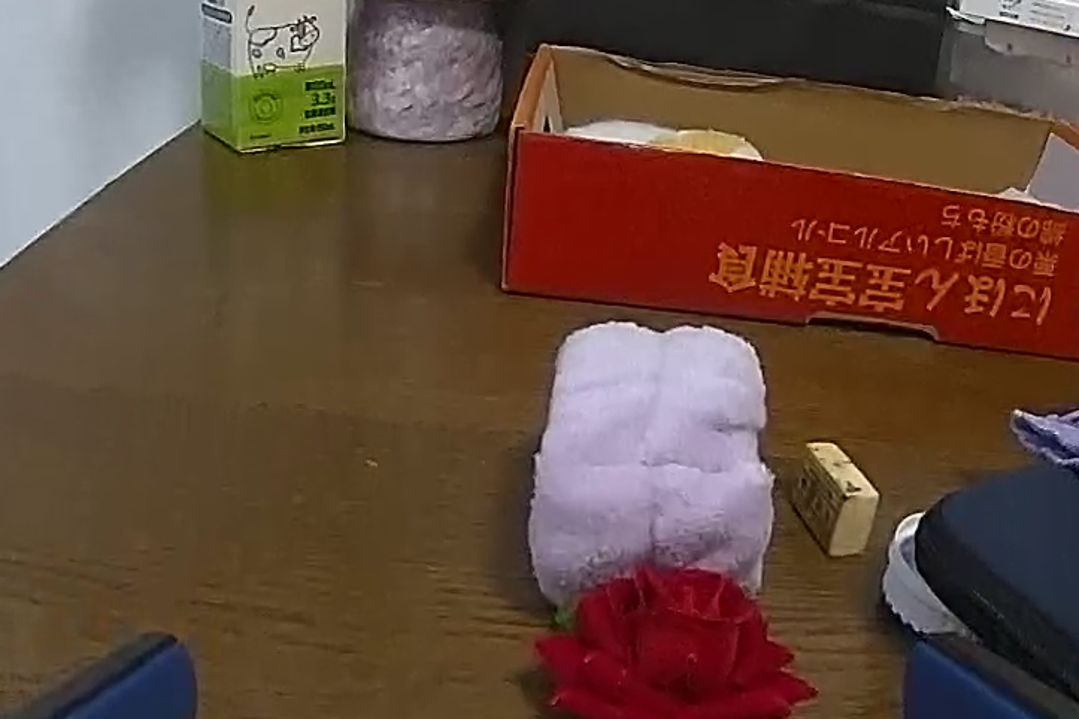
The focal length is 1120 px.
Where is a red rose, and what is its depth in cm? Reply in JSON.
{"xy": [669, 657], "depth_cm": 22.6}
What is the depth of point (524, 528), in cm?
32.0
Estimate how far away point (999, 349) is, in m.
0.47
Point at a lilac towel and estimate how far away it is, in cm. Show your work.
Pixel: (643, 469)
Edge pixels: (536, 468), (756, 451)
Apparent span = √((756 - 536)² + (468 - 451)²) = 221 px
Physical span ≈ 5.1 cm
Distance = focal length × physical span / apparent span = 1120 × 5.1 / 221 = 25.8 cm
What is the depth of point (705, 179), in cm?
44.3
